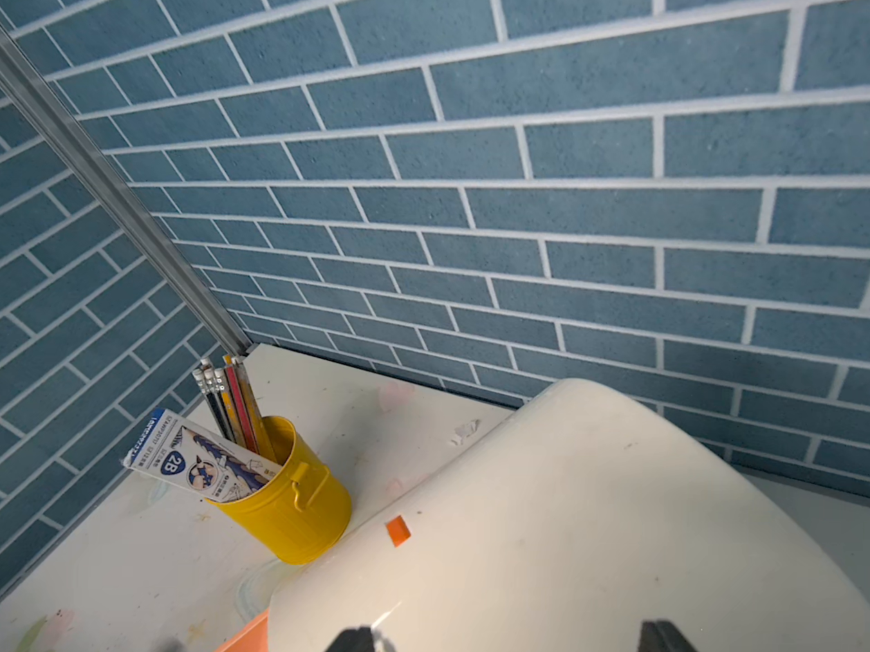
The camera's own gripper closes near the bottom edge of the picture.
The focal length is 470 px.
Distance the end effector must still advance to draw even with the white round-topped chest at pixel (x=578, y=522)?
roughly 0.065m
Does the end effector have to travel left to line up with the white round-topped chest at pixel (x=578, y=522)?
no
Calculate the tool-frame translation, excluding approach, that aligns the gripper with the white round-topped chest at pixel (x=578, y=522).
0.029m right, then 0.030m down
